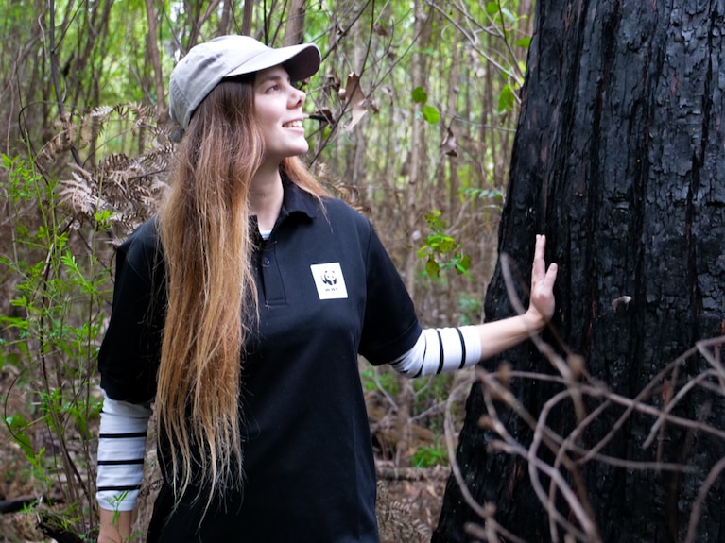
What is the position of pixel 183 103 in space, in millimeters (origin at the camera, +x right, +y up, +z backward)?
(-502, 473, -2262)

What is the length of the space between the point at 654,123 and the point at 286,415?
1112 mm

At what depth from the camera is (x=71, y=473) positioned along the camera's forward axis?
111 inches

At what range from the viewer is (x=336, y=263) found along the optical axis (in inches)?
84.3

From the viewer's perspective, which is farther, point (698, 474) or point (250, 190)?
point (250, 190)

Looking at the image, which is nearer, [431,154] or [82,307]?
[82,307]

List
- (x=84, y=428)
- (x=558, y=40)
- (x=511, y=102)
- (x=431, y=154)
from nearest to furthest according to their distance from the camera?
(x=558, y=40) < (x=84, y=428) < (x=511, y=102) < (x=431, y=154)

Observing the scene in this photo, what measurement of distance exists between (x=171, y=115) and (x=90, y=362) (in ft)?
3.01

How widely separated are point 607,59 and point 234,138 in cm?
96

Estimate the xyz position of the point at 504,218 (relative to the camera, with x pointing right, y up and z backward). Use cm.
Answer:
(40, 15, -228)

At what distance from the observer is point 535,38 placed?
221cm

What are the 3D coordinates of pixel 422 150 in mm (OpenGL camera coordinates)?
(532, 1065, -7133)

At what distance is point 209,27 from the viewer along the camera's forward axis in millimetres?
4477

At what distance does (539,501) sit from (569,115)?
0.98 meters

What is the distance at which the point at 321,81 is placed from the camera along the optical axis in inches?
177

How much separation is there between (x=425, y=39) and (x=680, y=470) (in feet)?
18.6

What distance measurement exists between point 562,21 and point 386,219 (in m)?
4.76

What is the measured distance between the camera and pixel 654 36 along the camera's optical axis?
1.84 metres

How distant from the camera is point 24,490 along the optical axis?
166 inches

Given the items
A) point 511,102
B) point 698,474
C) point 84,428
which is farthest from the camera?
point 511,102

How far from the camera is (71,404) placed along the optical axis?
272 centimetres

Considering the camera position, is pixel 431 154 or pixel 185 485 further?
pixel 431 154

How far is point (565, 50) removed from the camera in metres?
2.07
